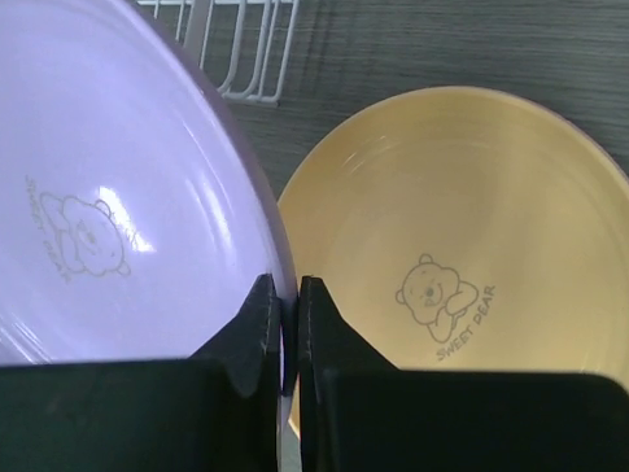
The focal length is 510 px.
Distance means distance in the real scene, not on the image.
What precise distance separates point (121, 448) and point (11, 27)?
0.16 metres

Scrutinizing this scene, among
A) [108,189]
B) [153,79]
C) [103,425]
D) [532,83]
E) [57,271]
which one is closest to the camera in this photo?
[103,425]

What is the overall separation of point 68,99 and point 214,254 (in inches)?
2.65

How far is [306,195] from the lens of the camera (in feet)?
0.93

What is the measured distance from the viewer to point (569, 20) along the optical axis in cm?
24.7

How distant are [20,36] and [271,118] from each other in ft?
0.68

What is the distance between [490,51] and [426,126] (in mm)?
64

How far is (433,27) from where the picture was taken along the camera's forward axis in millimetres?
285

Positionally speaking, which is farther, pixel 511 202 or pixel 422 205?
pixel 422 205

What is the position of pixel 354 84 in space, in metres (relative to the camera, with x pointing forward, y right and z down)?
(0.312, 0.025, -0.093)

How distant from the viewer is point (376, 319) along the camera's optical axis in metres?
0.27

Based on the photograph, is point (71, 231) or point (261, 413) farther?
point (71, 231)

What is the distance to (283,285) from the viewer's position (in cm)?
12.4

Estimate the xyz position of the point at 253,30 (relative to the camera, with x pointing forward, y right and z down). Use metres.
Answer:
(0.355, -0.043, -0.146)

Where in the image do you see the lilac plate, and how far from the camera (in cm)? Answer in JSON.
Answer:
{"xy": [57, 147], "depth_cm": 16.8}

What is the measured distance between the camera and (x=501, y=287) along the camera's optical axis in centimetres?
23.8

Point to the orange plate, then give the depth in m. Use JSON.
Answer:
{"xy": [510, 212], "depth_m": 0.234}

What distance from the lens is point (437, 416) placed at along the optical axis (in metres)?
0.03

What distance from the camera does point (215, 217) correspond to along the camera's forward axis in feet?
0.49
